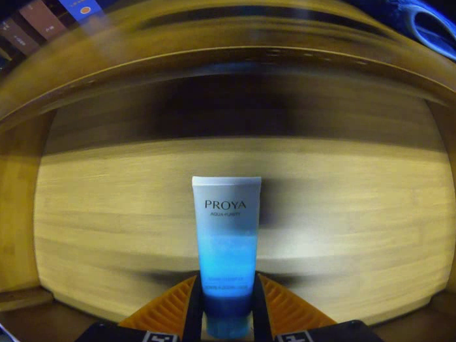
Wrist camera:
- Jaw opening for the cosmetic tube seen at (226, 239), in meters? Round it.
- Approximately 0.03 meters.
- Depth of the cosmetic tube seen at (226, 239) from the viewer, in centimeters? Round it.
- 10 centimeters, roughly.
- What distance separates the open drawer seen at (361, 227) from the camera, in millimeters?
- 126 millimeters from the camera.
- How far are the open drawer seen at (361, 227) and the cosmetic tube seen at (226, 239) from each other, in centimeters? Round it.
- Just about 9 centimeters.
